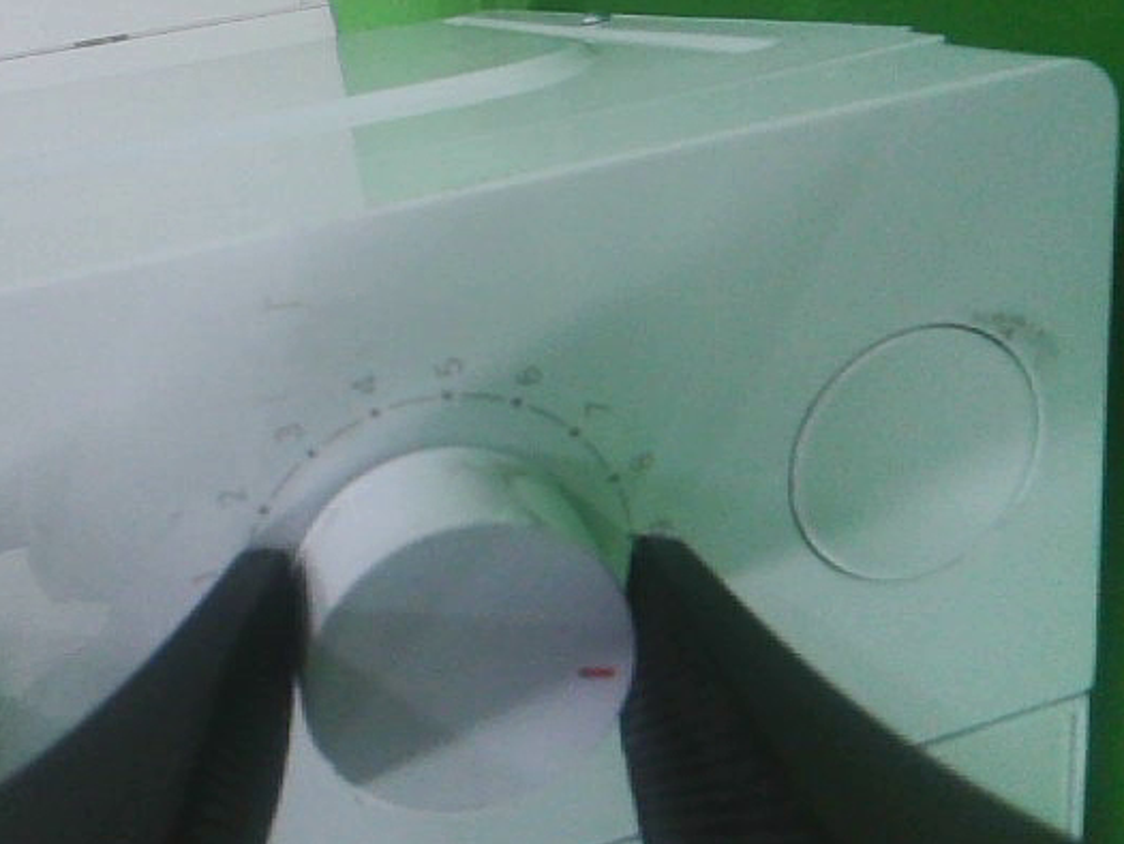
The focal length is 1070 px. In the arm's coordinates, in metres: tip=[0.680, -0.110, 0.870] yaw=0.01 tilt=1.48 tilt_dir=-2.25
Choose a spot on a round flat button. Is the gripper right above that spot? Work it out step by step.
Round flat button: pixel (913, 453)
Spot straight below the gripper: (443, 630)
Error right in the picture ≈ -0.012 m, after correcting for the viewing angle (in raw pixels, the point is right of the landing spot)
Error up in the picture ≈ -0.002 m
Picture right, in the arm's axes = (cos(yaw), sin(yaw)) = (cos(0.01), sin(0.01)) = (1.000, 0.010)
Picture up, in the arm's axes = (-sin(yaw), cos(yaw)) = (-0.010, 1.000)
Move = error right · picture right + error up · picture up = -0.012 · (1.000, 0.010) + (-0.002) · (-0.010, 1.000) = (-0.012, -0.002) m
Target = tip + move = (0.680, -0.110) + (-0.012, -0.002) = (0.668, -0.112) m
Length of the move = √((-0.012)² + (-0.002)²) = 0.012 m
Lined up (within 0.02 m)? 0.012 < 0.02, so yes
